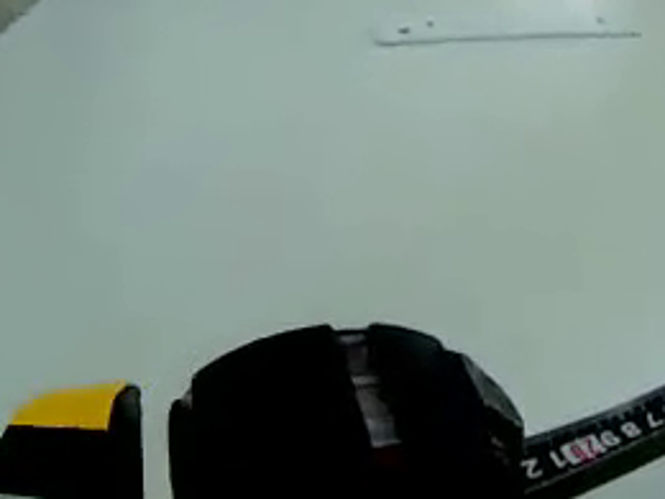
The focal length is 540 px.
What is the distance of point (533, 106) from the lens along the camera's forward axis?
1.216ft

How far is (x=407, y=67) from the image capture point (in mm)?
427

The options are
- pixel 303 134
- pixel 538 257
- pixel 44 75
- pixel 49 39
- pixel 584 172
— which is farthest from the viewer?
pixel 49 39

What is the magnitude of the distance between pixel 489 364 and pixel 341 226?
0.355ft

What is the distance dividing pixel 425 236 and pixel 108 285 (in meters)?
0.162

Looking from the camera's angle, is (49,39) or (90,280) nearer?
(90,280)

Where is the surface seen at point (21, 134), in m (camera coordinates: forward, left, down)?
(0.368, 0.249, -0.073)

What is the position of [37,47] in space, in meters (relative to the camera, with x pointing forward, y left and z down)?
(0.514, 0.346, -0.198)

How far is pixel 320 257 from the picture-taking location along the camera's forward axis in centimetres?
26.3

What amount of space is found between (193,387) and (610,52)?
50.7cm

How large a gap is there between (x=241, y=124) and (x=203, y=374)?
0.271m

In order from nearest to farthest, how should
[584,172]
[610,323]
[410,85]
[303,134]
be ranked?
1. [610,323]
2. [584,172]
3. [303,134]
4. [410,85]

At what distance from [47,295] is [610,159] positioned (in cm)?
34.1

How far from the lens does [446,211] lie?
283 millimetres

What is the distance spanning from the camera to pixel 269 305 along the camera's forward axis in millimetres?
242

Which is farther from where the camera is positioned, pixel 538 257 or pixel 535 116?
pixel 535 116

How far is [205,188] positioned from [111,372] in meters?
0.131

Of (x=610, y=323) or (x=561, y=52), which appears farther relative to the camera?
(x=561, y=52)

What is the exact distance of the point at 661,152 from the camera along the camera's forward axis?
31.6 cm

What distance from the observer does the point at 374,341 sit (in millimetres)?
115

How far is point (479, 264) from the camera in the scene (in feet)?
0.825

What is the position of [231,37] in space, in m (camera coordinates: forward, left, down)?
(0.495, 0.106, -0.199)

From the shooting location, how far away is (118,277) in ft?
0.843
